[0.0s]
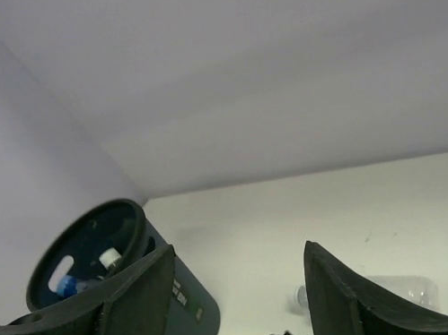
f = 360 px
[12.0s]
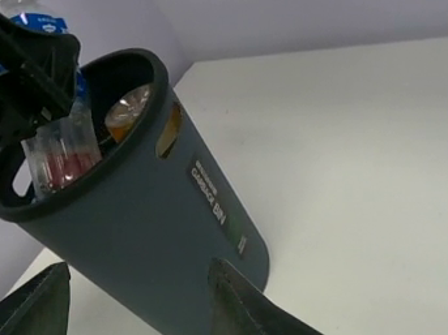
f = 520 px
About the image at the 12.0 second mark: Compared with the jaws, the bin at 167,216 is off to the right.
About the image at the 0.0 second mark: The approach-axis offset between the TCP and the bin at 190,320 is 131 mm.
